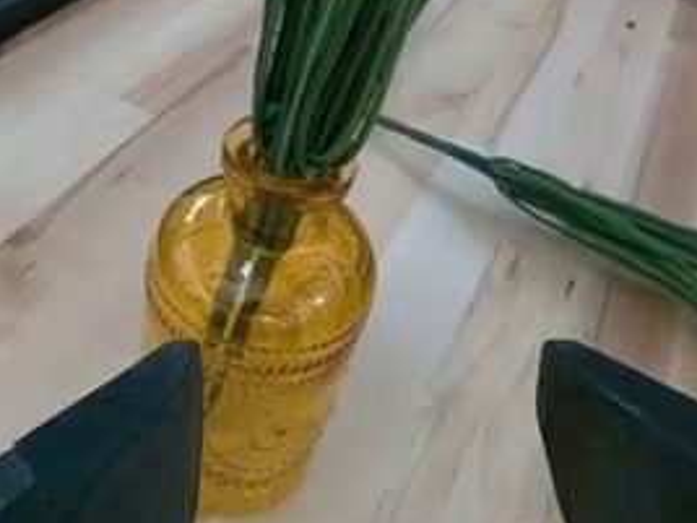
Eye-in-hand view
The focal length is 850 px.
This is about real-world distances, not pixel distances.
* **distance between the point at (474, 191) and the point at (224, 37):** 16.9 centimeters
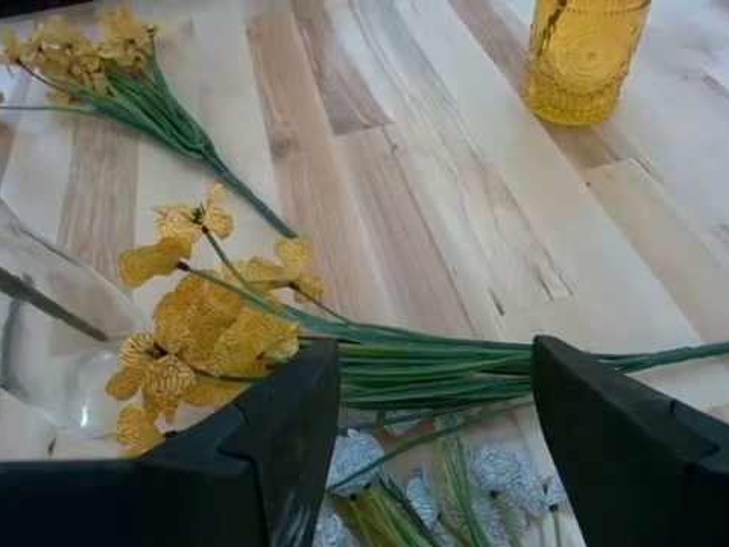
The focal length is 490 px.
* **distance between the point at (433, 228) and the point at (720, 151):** 19.1 centimeters
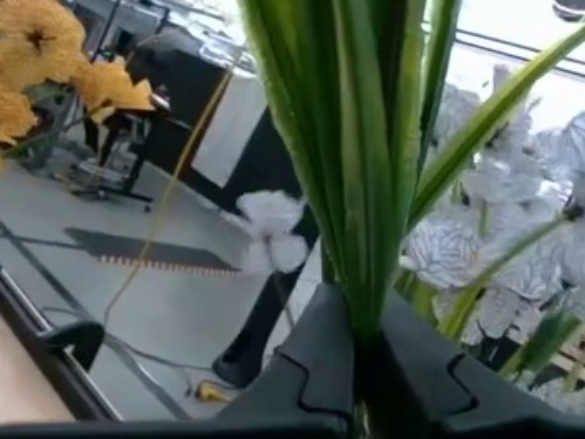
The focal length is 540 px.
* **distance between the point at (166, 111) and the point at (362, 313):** 370.9 centimeters
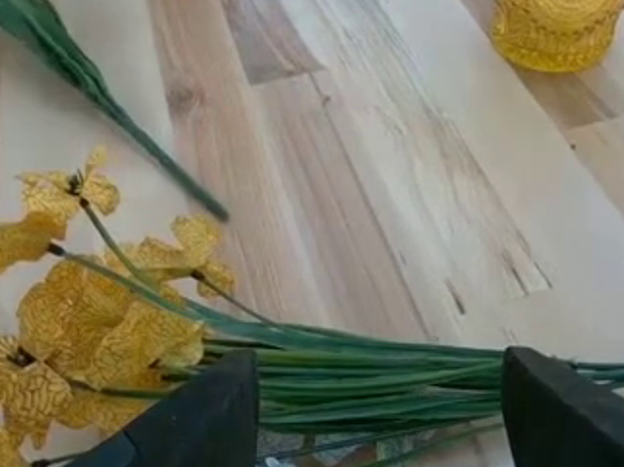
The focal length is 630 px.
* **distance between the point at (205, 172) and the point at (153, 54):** 10.6 centimeters
